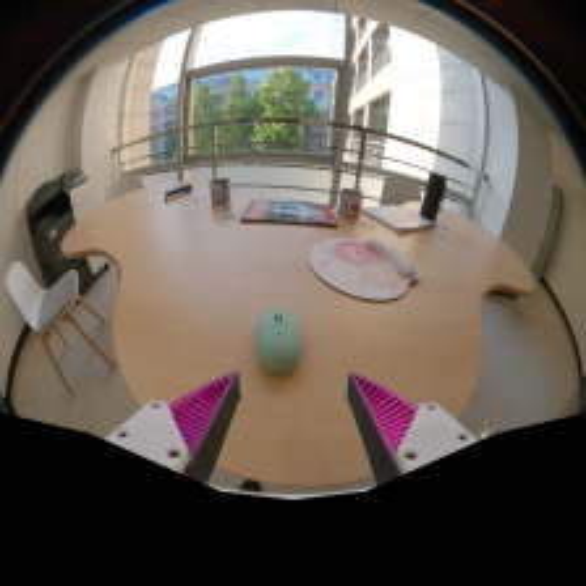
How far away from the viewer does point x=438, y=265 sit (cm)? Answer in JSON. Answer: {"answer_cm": 51.7}
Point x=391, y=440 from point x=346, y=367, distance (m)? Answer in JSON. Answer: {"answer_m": 0.212}
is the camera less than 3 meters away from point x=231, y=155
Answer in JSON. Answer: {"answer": true}
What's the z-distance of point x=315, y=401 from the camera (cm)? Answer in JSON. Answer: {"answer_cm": 24.2}
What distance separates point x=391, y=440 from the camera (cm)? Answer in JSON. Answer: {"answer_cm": 7.4}
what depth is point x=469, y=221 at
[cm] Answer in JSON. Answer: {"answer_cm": 101.4}
